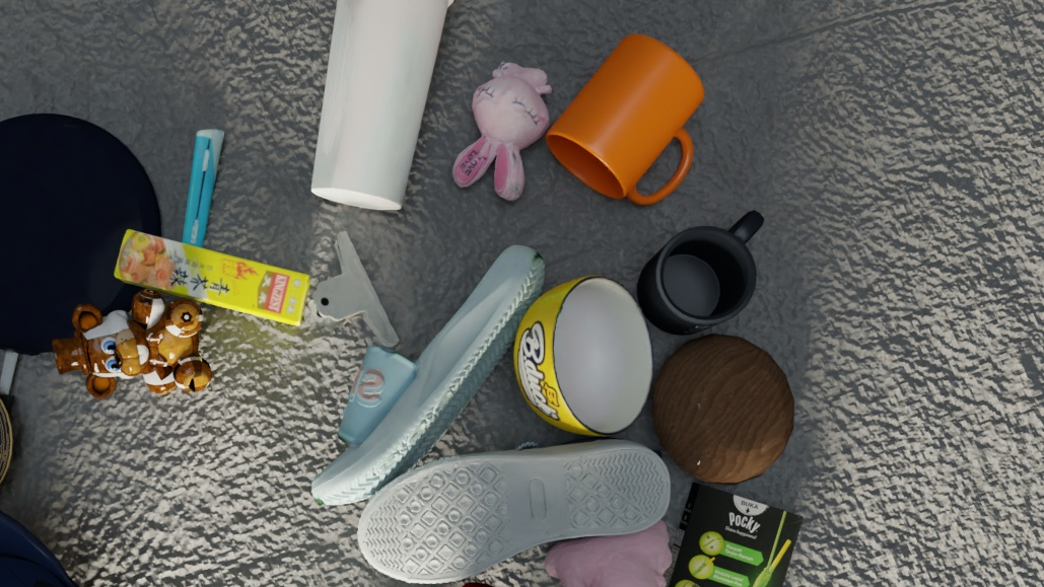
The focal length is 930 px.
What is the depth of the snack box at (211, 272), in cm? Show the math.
Edges: (118, 253), (305, 301)
Physical span across the line of sight ≈ 15.3 cm
Apparent span = √((305 - 118)² + (301 - 253)²) = 193 px
Distance from the camera = focal length × physical span / apparent span = 930 × 15.3 / 193 = 73.7 cm
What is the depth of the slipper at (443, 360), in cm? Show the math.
Edges: (539, 253), (334, 505)
Physical span across the line of sight ≈ 24.4 cm
Apparent span = √((539 - 334)² + (505 - 253)²) = 325 px
Distance from the camera = focal length × physical span / apparent span = 930 × 24.4 / 325 = 69.8 cm
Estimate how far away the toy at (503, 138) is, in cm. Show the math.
Edges: (538, 68), (501, 198)
Physical span across the line of sight ≈ 10.7 cm
Apparent span = √((538 - 501)² + (198 - 68)²) = 135 px
Distance from the camera = focal length × physical span / apparent span = 930 × 10.7 / 135 = 73.7 cm
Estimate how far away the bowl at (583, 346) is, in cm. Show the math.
Edges: (585, 276), (585, 435)
Physical span across the line of sight ≈ 11.9 cm
Apparent span = 435 - 276 = 159 px
Distance from the camera = focal length × physical span / apparent span = 930 × 11.9 / 159 = 69.6 cm
